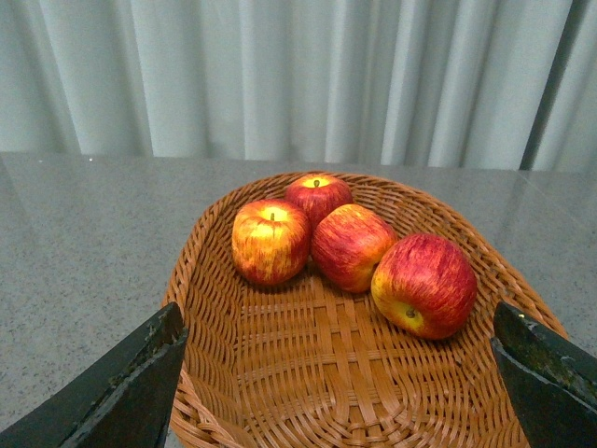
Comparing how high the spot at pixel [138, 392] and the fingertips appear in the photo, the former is lower.
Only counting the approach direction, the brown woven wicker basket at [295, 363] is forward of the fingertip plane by 9.8 cm.
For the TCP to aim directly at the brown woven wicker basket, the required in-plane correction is 1.1 cm left and 13.8 cm down.
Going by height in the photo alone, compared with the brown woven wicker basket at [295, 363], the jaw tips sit higher.
